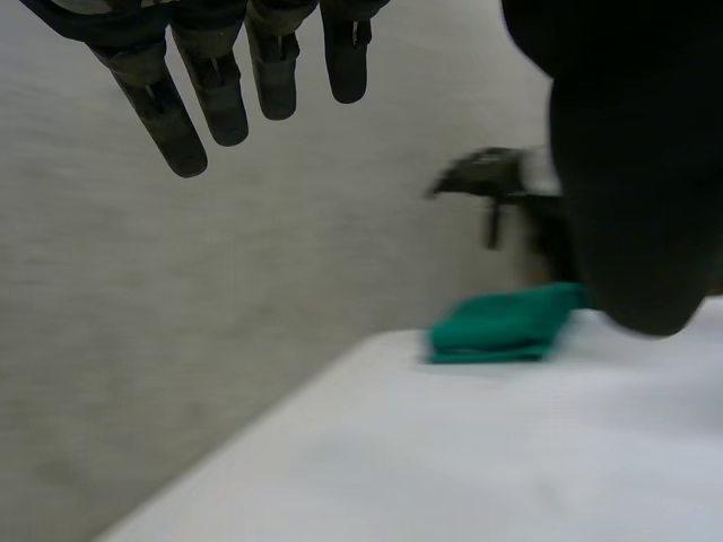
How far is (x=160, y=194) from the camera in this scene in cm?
69.2

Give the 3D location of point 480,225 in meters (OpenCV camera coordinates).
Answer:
(0.402, -0.169, 1.511)

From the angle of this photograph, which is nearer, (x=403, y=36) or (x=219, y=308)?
(x=219, y=308)

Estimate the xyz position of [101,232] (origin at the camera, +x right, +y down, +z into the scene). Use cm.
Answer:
(-36.8, -6.0, 61.9)

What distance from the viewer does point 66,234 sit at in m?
0.59

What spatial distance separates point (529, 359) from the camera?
1.975 feet

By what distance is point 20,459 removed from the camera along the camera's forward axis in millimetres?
516

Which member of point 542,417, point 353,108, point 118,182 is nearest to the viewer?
point 542,417

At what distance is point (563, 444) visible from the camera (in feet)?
1.37

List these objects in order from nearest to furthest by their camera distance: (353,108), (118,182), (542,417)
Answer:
1. (542,417)
2. (118,182)
3. (353,108)

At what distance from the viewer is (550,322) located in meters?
0.62

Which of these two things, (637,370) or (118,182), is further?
(118,182)

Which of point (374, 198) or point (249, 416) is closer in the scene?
point (249, 416)

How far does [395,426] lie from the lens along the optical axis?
559 millimetres

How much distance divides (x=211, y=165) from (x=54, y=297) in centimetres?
32.9

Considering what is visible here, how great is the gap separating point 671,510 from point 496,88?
1790 millimetres

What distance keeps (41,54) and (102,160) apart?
152 mm

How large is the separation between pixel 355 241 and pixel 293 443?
0.52 metres

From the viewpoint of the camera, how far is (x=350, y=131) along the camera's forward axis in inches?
41.92

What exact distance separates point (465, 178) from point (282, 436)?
44.8cm

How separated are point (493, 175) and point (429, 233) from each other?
703mm

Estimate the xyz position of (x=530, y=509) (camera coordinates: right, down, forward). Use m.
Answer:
(0.136, 0.191, 0.358)

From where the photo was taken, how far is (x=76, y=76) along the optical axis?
625 millimetres
